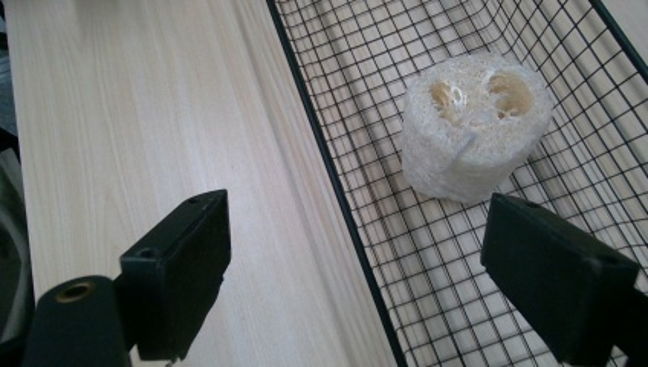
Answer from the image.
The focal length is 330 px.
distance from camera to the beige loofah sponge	5.7in
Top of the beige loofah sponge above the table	3.5in
